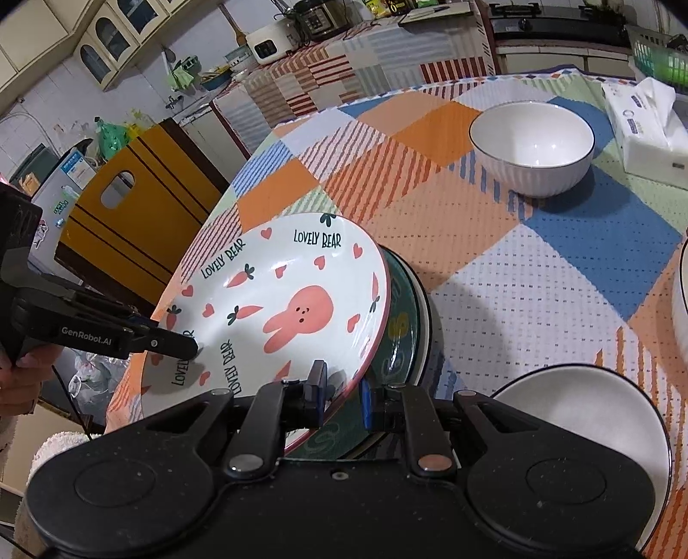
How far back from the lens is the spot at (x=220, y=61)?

About 1520 millimeters.

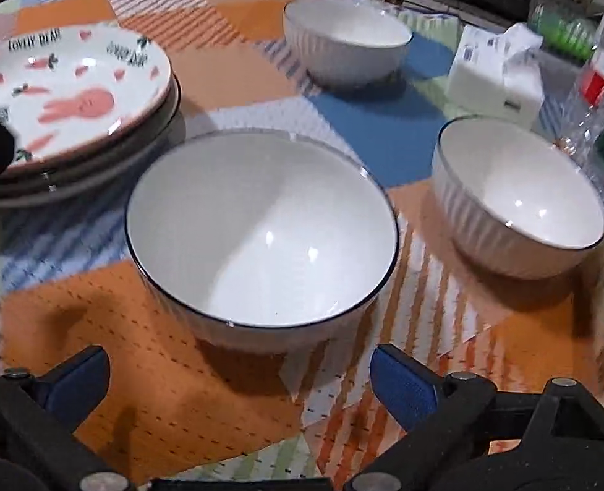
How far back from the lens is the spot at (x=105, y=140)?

About 234 millimeters.

